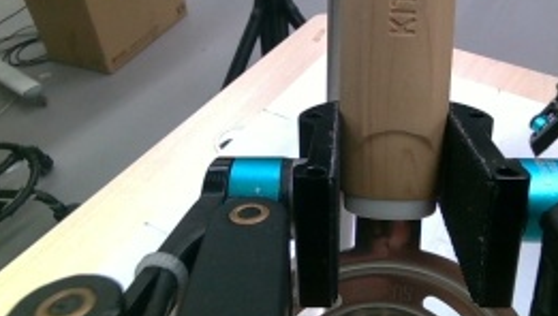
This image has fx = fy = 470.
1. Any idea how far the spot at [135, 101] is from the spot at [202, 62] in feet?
About 1.0 ft
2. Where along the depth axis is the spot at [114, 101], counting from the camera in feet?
About 5.5 ft
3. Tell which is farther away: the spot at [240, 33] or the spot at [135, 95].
The spot at [240, 33]
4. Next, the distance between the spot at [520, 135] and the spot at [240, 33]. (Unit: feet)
About 5.2 ft
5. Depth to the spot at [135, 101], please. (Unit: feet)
About 5.5 ft
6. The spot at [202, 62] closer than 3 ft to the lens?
Nope
